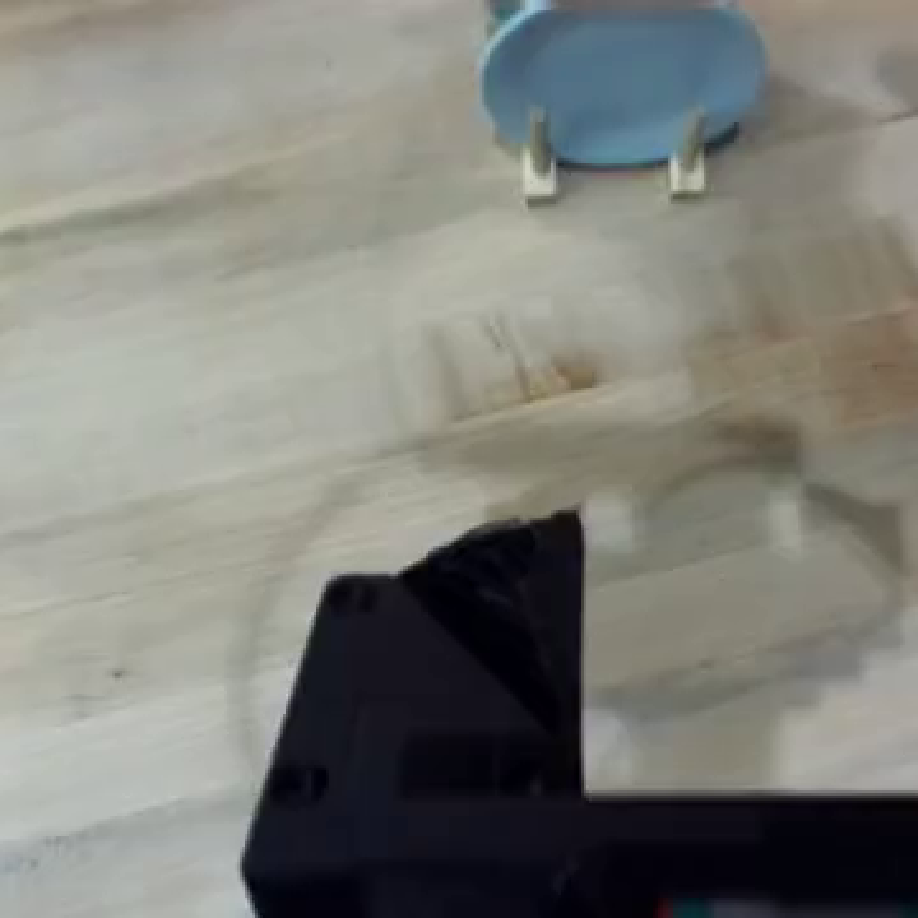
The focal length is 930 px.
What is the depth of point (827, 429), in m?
0.441
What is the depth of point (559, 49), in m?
0.356
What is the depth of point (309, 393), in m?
0.436
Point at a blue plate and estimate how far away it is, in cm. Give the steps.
Position in the image: (618, 67)
Edge pixels: (482, 81), (760, 85)
Apparent span = √((760 - 482)² + (85 - 81)²) = 278 px
Actual span ≈ 11.3 cm
Distance = focal length × actual span / apparent span = 930 × 11.3 / 278 = 37.8 cm
